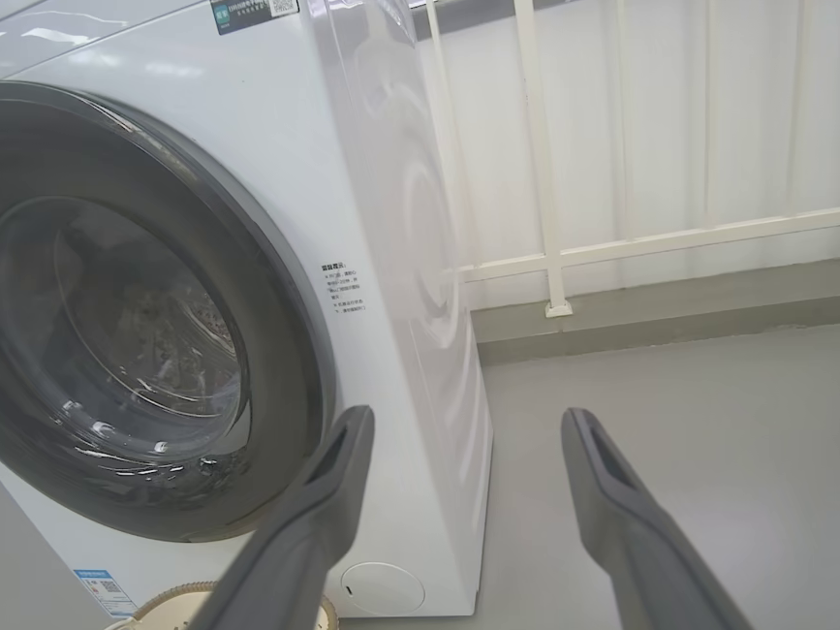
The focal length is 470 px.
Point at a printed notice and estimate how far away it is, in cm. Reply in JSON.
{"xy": [344, 284], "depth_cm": 42.6}
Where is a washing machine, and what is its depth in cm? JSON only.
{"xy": [146, 238], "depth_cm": 44.0}
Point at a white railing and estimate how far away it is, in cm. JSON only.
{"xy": [534, 263], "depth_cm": 131.9}
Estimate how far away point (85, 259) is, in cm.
50.6
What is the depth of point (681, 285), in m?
1.375
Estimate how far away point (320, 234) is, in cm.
40.8
